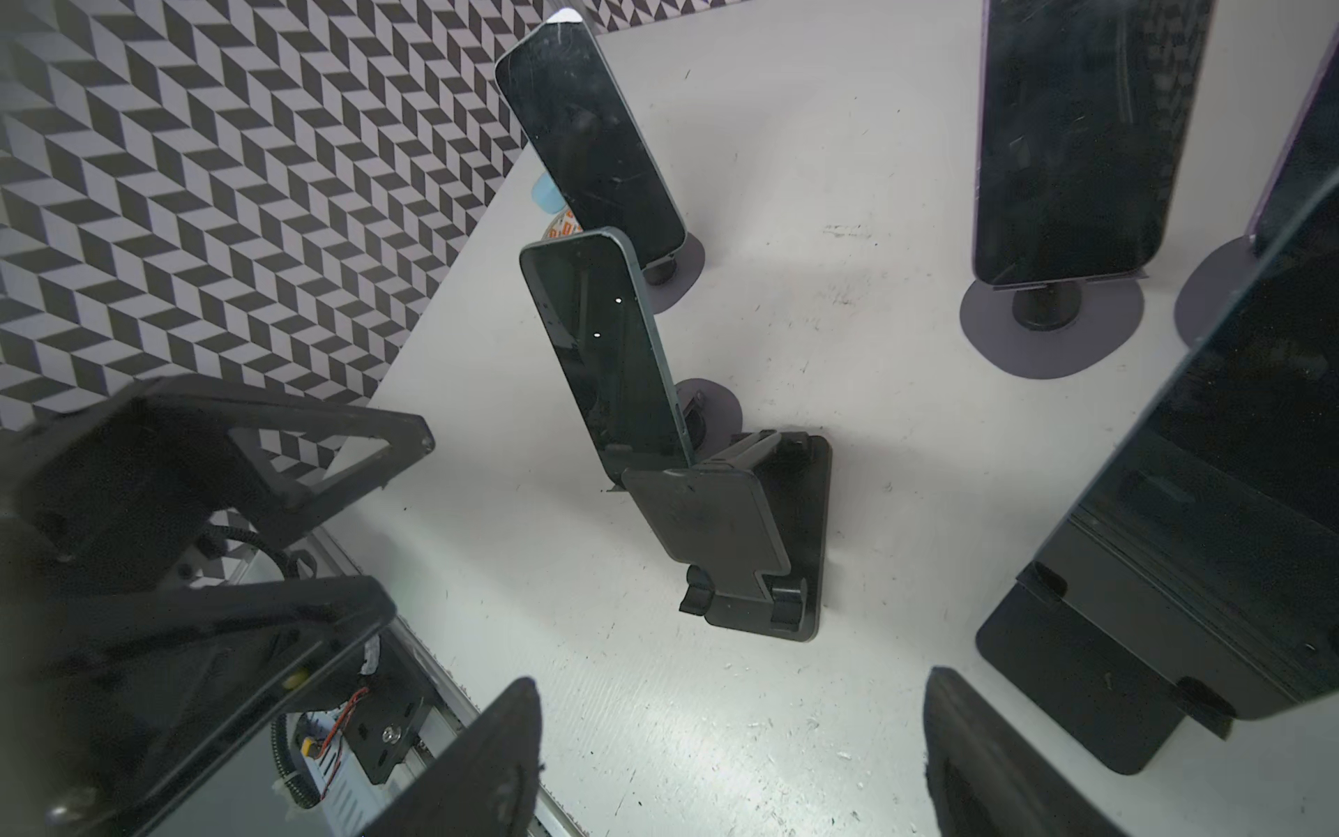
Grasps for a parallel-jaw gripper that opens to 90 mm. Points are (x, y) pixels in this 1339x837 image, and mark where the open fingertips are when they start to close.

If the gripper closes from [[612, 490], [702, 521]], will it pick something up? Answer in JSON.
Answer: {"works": false, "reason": "slips"}

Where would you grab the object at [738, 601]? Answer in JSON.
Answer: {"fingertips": [[642, 567], [665, 447]]}

